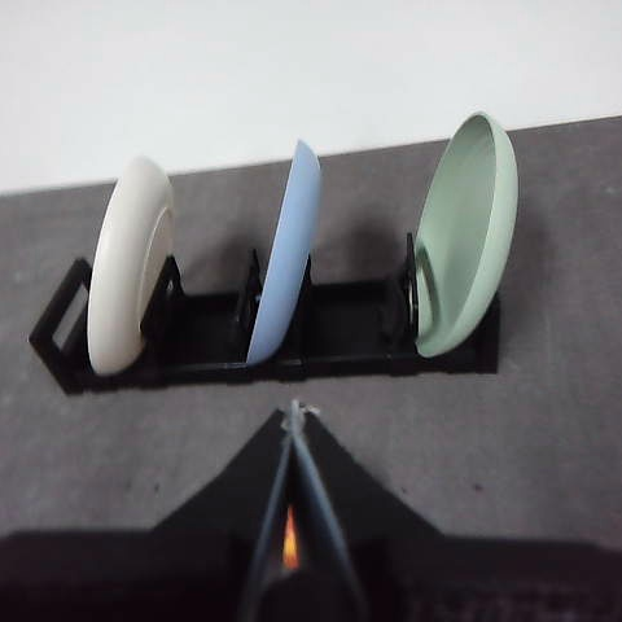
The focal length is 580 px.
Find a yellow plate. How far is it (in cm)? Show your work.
Position in the image: (130, 279)
Edge pixels: (105, 375), (154, 164)
Apparent span = sqrt((154 - 105)^2 + (375 - 164)^2) = 217 px
Actual span ≈ 18.1 cm
Depth = focal length * actual span / apparent span = 580 * 18.1 / 217 = 48.4 cm
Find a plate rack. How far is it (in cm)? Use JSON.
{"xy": [211, 358], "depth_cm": 56.1}
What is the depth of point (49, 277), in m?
0.716
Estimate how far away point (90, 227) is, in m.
0.785
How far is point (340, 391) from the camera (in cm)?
51.1
